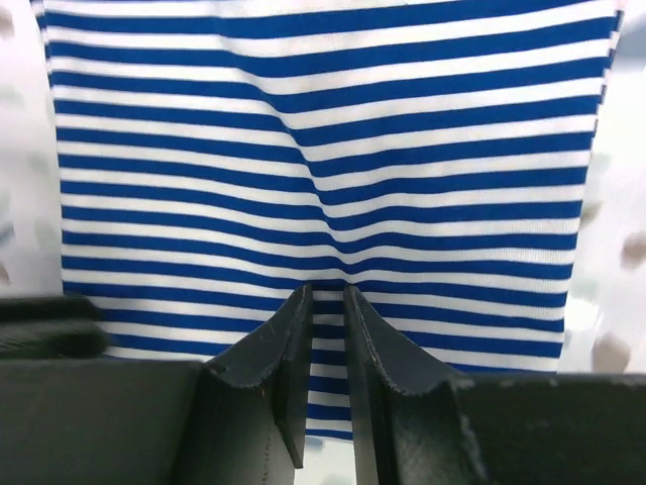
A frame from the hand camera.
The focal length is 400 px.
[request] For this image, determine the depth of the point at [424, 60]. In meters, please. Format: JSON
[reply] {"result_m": 0.121}
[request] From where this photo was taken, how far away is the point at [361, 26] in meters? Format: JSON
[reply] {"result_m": 0.121}
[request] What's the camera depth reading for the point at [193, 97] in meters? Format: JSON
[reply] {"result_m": 0.138}
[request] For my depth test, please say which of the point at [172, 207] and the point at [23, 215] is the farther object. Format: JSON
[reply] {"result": "point at [23, 215]"}
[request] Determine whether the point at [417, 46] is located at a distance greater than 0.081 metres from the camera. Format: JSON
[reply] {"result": true}
